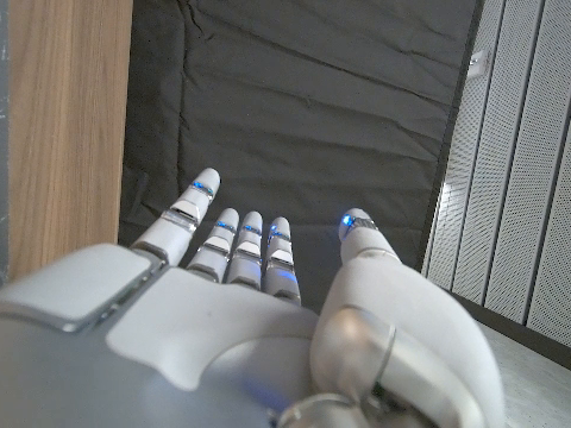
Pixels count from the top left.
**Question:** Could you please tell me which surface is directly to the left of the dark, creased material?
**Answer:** A brown wood-grain surface

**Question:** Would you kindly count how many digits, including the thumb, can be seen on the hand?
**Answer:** There are five digits, including the thumb.

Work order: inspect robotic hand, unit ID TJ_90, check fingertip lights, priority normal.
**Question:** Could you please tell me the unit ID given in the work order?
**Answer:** The unit ID given in the work order is TJ_90.

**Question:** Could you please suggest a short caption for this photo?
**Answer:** Robot hand over dark fabric

**Question:** From the camera's point of view, is the point at <299, 119> or the spot at pixel <149, 41> farther away? Reply in plain English.
**Answer:** the point at <299, 119>

